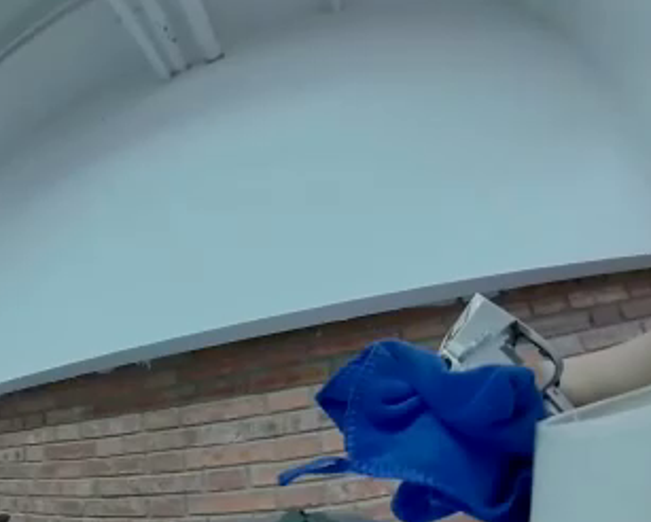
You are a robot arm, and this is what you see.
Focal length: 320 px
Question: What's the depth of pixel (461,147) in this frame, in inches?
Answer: About 37.2 inches

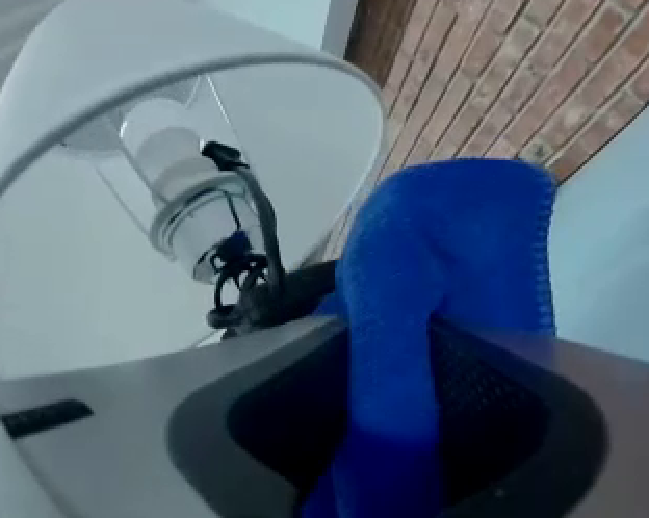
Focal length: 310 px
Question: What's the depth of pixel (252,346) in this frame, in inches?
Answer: About 3.7 inches

